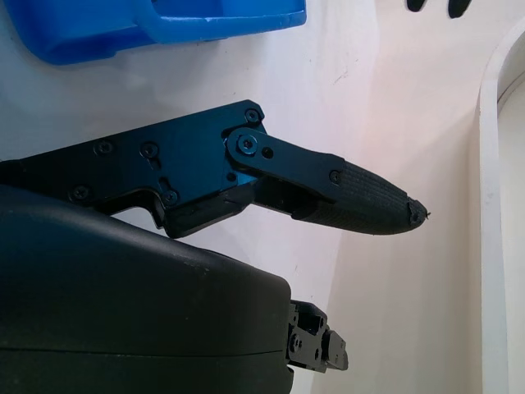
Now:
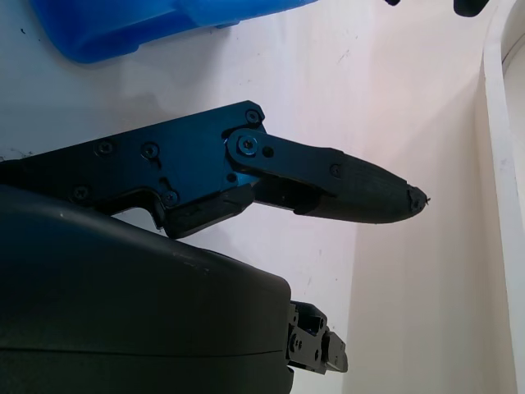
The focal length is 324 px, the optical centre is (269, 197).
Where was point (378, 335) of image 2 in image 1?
[353, 356]
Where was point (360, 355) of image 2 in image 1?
[333, 375]
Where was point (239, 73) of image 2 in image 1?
[225, 86]
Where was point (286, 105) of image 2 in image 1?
[273, 120]
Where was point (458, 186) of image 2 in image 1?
[447, 215]
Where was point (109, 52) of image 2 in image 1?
[84, 57]
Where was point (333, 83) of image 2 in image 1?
[327, 102]
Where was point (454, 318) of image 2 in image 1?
[430, 347]
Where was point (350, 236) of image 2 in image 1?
[331, 255]
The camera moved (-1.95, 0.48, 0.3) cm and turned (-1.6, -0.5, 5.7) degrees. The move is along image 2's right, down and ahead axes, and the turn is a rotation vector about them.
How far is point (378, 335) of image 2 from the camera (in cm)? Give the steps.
In image 1: (353, 356)
Lens distortion: small
Without the rotation = (353, 356) rotated by (1.6, 0.5, -5.7) degrees = (370, 336)
Shift in x = 370 − 378 = -8 px, too small to triangulate
Depth ≈ 79.6 cm
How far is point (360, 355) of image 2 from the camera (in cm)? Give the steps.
In image 1: (333, 375)
Lens distortion: small
Without the rotation = (333, 375) rotated by (1.6, 0.5, -5.7) degrees = (352, 357)
Shift in x = 352 − 360 = -8 px, too small to triangulate
Depth ≈ 79.3 cm
